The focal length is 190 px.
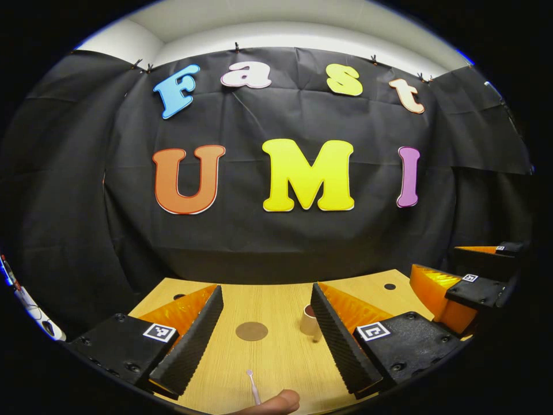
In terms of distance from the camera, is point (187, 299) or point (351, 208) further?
point (351, 208)

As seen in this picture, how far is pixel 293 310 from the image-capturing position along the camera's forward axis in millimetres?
478

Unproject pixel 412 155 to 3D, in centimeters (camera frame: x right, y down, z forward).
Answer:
(59.8, -26.1, 61.5)

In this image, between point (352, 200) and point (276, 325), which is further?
point (352, 200)

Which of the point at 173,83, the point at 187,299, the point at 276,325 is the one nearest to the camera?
the point at 187,299

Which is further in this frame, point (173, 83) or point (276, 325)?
point (173, 83)

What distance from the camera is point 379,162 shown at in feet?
2.10

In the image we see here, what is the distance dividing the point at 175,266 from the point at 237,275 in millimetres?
256

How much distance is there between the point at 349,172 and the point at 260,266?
519 mm

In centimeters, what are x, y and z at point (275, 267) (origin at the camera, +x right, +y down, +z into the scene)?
(-0.4, 25.2, 64.7)

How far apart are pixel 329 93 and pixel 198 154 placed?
0.64m

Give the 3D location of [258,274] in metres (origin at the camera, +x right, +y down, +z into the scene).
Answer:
(-0.065, 0.285, 0.645)

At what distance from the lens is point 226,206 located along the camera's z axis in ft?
2.08

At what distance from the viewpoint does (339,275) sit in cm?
66.8

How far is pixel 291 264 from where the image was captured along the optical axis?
65.1 cm

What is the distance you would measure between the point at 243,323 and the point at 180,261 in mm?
373

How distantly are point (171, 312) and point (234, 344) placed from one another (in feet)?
1.28

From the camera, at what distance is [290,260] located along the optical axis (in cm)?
65.1

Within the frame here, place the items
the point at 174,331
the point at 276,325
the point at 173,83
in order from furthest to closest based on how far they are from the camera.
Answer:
the point at 173,83, the point at 276,325, the point at 174,331

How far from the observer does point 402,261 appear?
2.199 feet

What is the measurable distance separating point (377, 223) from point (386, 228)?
0.188 ft

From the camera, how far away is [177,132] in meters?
0.62

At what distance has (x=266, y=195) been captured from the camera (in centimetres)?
64.4
